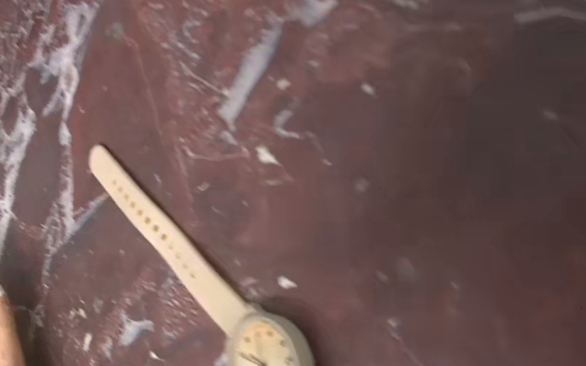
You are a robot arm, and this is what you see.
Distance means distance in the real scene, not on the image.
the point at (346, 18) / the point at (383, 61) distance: 1.8 centimeters.
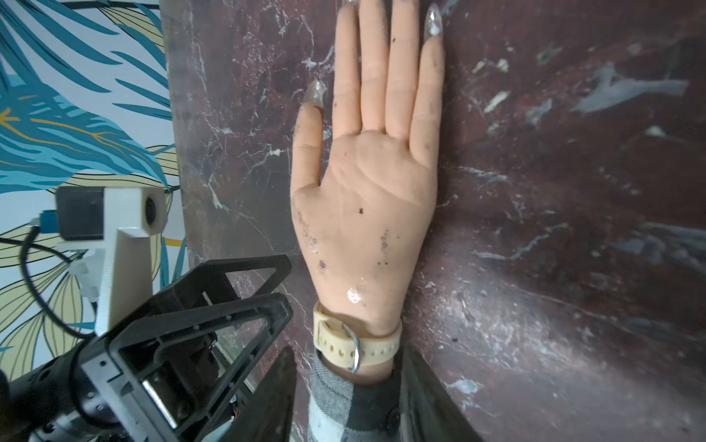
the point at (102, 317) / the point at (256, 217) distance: 16.4 centimeters.
